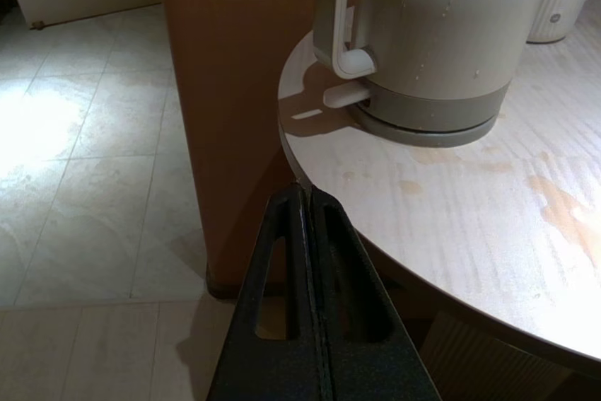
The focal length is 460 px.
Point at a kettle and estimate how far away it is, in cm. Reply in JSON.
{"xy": [445, 12], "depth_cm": 32.7}
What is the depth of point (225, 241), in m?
1.053
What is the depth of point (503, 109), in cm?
44.6
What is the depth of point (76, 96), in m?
1.820
